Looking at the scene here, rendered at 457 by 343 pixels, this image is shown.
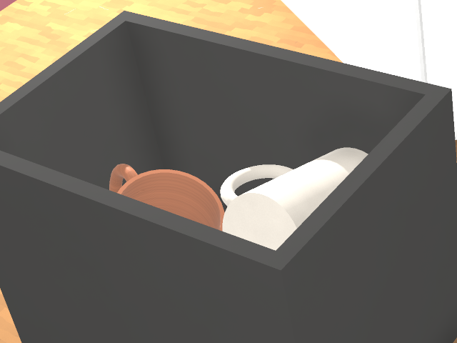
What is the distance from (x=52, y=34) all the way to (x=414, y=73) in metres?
0.520

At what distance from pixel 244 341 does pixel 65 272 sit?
16.5 centimetres

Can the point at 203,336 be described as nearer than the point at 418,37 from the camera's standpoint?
Yes

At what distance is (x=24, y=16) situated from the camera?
4.767 ft

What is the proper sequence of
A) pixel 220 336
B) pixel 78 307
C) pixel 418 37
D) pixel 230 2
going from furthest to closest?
pixel 230 2 > pixel 418 37 > pixel 78 307 > pixel 220 336

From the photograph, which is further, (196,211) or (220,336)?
(196,211)

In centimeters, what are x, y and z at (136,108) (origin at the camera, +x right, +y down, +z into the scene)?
(-7.7, -5.3, 97.0)

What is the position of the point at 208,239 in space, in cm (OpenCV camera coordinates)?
(-1.2, 4.0, 69.4)

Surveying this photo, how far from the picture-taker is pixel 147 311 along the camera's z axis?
788mm

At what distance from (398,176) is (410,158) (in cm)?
1.6

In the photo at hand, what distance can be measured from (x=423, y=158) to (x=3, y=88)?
2.220ft

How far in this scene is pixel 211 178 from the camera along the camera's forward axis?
985mm

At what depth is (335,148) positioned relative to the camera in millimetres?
864

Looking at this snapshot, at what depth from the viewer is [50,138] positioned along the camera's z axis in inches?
35.36

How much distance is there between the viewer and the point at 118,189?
89.7cm

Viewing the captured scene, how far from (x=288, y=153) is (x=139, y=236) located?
0.202 meters

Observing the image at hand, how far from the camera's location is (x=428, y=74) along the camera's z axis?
104.2 centimetres

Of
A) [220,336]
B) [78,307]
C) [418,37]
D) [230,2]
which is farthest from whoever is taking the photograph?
[230,2]

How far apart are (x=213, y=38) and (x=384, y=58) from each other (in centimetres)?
28.5

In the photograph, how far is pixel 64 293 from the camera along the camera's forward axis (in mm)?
849

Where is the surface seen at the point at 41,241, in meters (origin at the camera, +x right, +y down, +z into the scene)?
(-0.133, 0.050, 0.825)

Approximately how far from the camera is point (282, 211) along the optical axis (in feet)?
2.439

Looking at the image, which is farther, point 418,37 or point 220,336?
point 418,37
